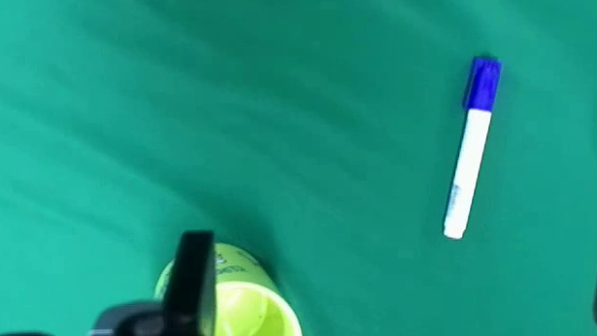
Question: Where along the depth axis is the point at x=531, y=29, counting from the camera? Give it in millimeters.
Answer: 534mm

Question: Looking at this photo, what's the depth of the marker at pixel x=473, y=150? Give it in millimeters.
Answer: 522mm

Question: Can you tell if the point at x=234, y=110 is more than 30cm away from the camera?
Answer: yes

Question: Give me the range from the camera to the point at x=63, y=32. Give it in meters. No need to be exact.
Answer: 0.45m

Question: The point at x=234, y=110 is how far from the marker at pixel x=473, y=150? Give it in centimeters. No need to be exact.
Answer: 18cm

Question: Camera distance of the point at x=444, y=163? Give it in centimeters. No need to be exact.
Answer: 53cm

